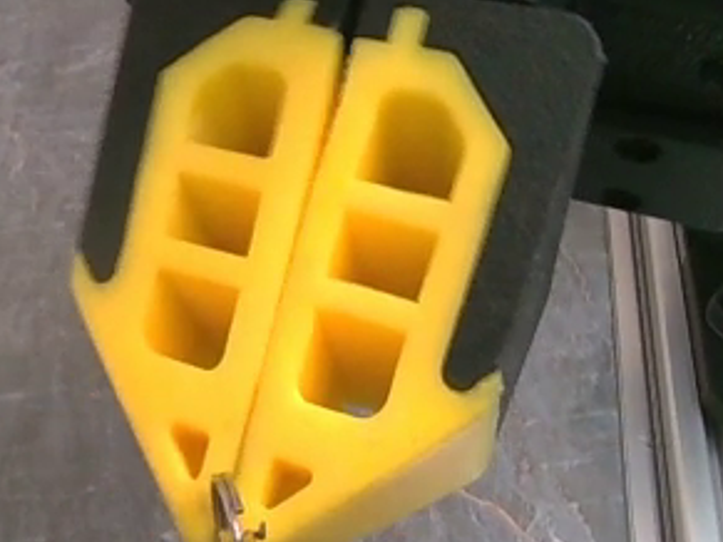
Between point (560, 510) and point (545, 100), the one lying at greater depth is point (560, 510).
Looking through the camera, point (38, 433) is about 0.327 meters away.
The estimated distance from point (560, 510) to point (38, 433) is 0.175 meters.
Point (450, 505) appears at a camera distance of 0.312 meters.
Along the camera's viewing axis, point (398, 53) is 0.109 meters out.
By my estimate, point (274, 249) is 0.109 meters from the camera.
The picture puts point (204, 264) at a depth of 0.111 meters.
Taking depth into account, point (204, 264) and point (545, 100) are 0.040 meters apart.
